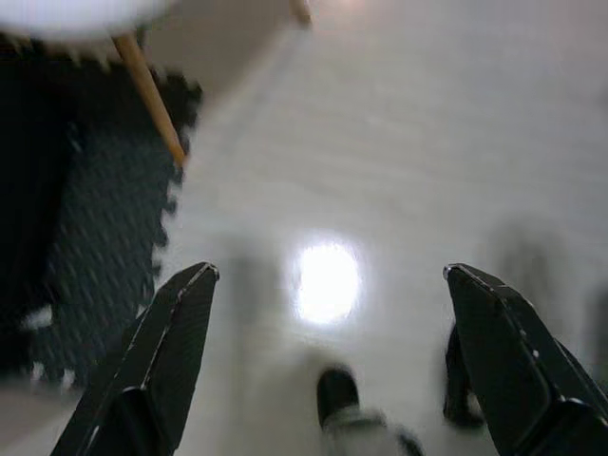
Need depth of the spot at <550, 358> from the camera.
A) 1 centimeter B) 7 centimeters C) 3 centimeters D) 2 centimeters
B
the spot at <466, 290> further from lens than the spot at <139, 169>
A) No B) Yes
A
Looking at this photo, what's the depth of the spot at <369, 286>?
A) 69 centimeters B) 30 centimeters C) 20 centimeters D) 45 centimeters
A
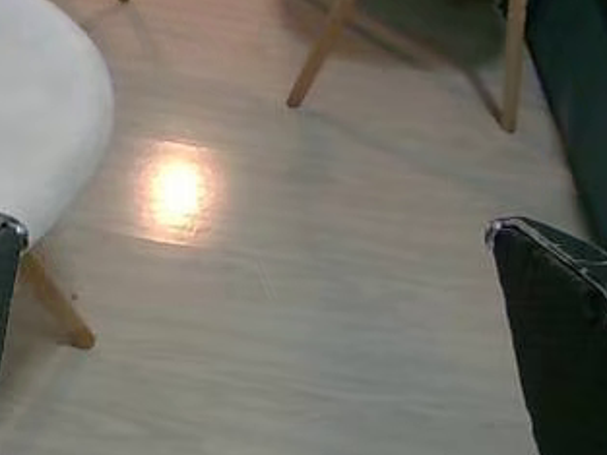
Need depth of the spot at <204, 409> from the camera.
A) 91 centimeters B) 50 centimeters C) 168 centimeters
A
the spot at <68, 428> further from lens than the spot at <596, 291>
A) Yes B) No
A
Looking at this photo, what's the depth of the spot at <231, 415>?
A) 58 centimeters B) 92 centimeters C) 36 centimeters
B
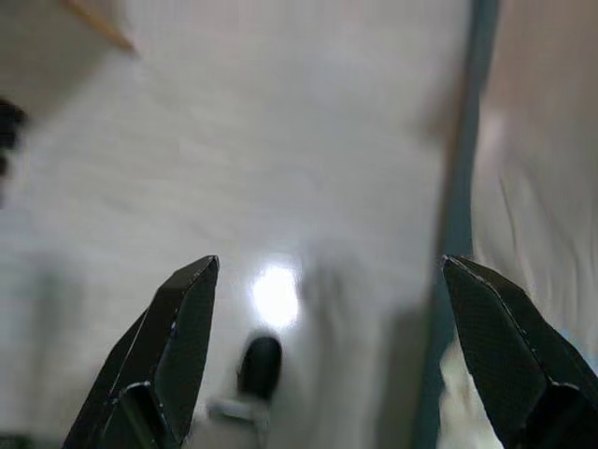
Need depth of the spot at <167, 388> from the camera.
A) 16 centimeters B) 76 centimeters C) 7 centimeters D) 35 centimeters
C
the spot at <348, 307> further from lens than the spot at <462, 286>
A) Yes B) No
A
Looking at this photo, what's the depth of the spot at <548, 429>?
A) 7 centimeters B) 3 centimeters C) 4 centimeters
A
